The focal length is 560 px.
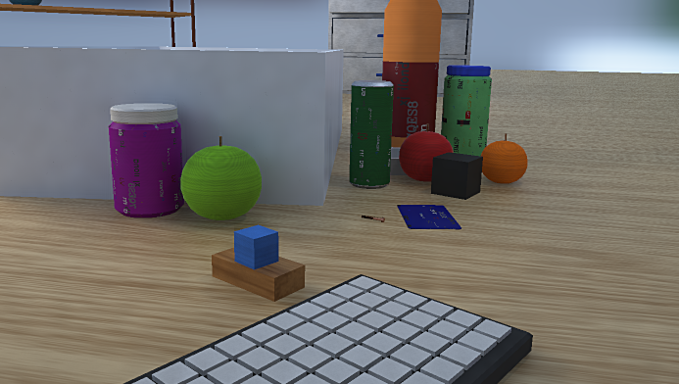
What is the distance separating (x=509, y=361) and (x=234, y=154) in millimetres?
338

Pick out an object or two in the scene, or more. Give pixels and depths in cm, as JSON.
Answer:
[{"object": "can", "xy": [370, 133], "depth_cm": 69.4}, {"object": "block", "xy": [261, 278], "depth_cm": 40.2}, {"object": "cube", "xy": [457, 175], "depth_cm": 67.4}, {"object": "jar", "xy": [146, 160], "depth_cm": 55.9}]

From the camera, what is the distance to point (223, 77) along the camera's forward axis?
0.605 metres

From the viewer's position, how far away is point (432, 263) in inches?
18.71

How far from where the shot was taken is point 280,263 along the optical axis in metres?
0.420

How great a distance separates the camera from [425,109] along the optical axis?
86.5cm

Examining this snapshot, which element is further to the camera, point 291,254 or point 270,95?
point 270,95

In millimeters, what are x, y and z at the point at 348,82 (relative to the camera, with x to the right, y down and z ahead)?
(33, -415, 2123)

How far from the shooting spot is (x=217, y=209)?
0.546 m

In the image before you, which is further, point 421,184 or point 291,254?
point 421,184

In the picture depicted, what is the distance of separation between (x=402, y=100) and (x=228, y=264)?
51.0 cm

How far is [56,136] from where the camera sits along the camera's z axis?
0.629 metres

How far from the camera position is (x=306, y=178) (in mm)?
630

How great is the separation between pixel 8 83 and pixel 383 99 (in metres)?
0.428

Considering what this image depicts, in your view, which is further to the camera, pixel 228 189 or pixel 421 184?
pixel 421 184

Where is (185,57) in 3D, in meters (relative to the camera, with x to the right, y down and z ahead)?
(-0.166, -0.146, 0.601)

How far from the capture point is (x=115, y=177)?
0.572 m

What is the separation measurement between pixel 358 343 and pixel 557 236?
311 mm
